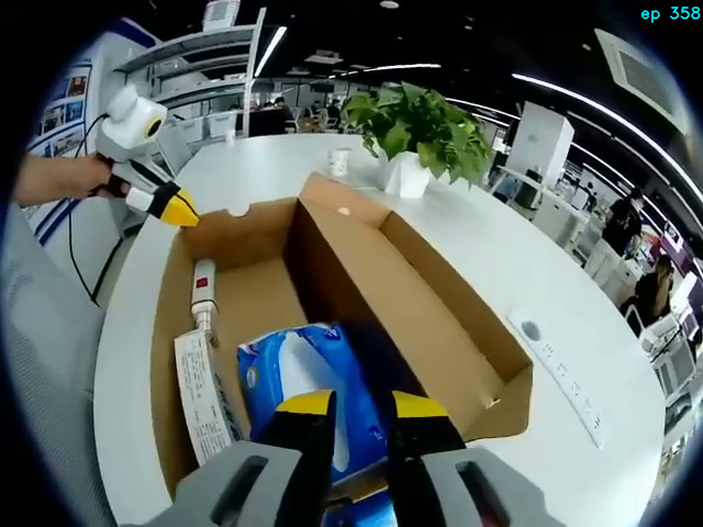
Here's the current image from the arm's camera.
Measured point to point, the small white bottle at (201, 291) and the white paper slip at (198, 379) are 0.128 meters apart.
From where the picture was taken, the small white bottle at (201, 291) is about 0.210 meters away.
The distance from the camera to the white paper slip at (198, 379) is 0.115 meters.
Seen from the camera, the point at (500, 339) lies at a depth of 0.218 meters.
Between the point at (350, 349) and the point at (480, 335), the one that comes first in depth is the point at (350, 349).
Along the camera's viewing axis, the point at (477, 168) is 0.428 meters out.
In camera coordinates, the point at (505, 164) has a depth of 4.049 meters.
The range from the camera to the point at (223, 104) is 2.886 meters.
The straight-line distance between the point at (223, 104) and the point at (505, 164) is 6.089 meters.
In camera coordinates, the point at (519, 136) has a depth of 3.499 meters.
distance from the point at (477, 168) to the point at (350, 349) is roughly 0.483 meters
